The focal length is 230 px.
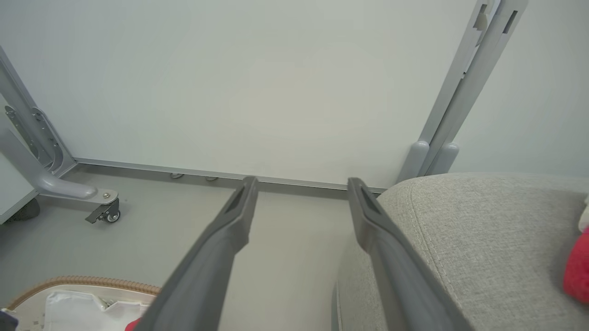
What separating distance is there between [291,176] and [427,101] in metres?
0.35

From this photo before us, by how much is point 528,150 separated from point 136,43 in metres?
0.85

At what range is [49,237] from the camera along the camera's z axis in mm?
515

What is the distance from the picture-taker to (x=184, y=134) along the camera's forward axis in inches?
21.33

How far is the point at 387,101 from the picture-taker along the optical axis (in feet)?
1.48

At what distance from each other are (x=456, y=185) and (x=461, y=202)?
0.100 feet

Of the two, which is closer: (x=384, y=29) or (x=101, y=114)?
(x=384, y=29)

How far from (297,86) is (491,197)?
354 millimetres

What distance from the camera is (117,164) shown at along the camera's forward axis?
62.7 cm

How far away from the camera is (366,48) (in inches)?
15.58

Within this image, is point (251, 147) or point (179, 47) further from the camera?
point (251, 147)

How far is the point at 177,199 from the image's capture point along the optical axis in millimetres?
629

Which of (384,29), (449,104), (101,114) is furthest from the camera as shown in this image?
(101,114)

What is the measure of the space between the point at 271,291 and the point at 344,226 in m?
0.24

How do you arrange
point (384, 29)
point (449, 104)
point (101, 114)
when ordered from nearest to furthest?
point (384, 29) < point (449, 104) < point (101, 114)

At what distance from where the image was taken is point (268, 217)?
0.59 metres

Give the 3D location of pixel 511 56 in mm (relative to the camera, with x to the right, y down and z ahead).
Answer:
(380, -191, 377)

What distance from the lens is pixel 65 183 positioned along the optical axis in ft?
1.73

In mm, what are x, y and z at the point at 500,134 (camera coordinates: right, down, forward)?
(439, -65, 468)

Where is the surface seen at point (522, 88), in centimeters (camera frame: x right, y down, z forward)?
(42.9, -14.6, 40.5)

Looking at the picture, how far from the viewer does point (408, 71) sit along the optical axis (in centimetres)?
41.2

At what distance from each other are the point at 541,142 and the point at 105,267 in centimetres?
98.8
